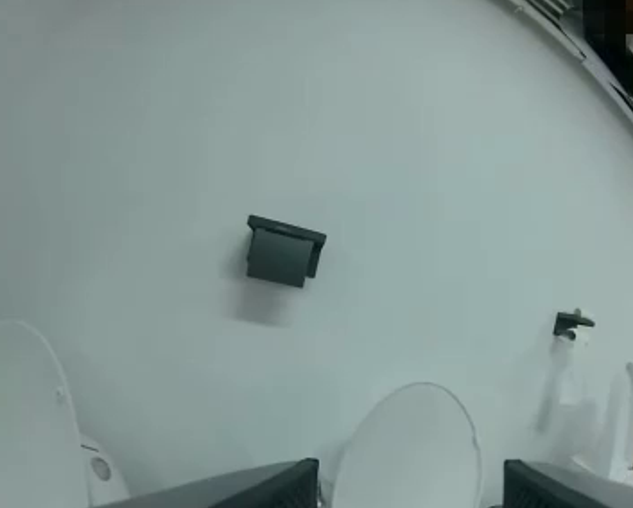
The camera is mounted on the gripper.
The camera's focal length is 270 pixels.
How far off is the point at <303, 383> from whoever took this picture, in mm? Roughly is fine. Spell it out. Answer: Six hundred eighty-six millimetres
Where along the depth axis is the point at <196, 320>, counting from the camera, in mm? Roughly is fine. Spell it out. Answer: Six hundred ninety-four millimetres
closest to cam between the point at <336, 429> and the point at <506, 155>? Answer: The point at <336, 429>
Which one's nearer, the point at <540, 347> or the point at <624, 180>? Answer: The point at <540, 347>
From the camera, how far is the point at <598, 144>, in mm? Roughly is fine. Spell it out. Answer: Nine hundred twenty-five millimetres
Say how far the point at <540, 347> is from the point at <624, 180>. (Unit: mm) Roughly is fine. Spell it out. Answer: One thousand one hundred ninety-five millimetres
